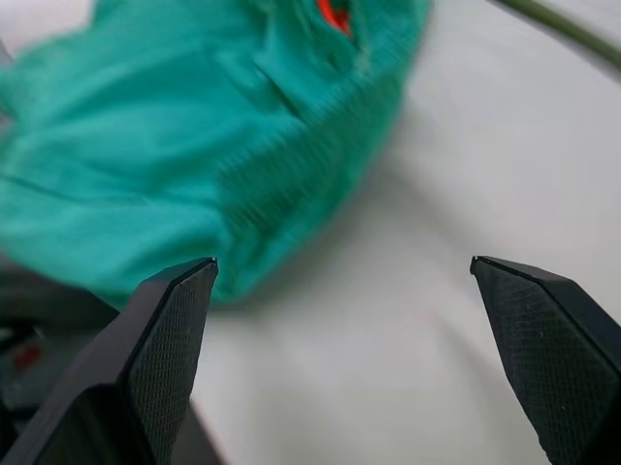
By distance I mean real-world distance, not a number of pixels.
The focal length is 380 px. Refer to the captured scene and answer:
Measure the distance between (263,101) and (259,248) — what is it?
7.3 centimetres

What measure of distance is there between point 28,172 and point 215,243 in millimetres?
98

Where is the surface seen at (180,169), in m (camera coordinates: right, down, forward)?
(-0.053, -0.028, 0.161)

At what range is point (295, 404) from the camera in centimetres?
14.2

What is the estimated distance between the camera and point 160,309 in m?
0.069

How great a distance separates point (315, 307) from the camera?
0.520 feet

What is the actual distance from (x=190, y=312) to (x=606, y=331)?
0.078 m

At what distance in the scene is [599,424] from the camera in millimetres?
62

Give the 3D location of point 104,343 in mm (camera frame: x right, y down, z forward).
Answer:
(-33, 18, 62)

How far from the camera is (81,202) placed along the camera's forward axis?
15.9 centimetres

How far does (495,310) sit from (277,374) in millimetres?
89

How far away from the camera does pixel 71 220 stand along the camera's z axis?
0.156 meters

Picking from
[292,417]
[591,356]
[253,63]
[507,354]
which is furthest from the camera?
[253,63]

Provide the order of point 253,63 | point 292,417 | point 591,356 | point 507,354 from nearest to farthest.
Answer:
point 591,356 → point 507,354 → point 292,417 → point 253,63

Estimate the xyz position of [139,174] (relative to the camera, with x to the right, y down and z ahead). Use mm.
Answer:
(-70, -25, 158)

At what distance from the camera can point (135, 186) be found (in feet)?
0.518

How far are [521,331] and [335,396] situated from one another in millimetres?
78

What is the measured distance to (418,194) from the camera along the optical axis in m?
0.176

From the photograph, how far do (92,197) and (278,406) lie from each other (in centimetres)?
11.4

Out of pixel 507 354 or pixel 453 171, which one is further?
pixel 453 171

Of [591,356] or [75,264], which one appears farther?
[75,264]

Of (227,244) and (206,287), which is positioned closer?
(206,287)

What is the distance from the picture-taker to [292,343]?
15.3 centimetres
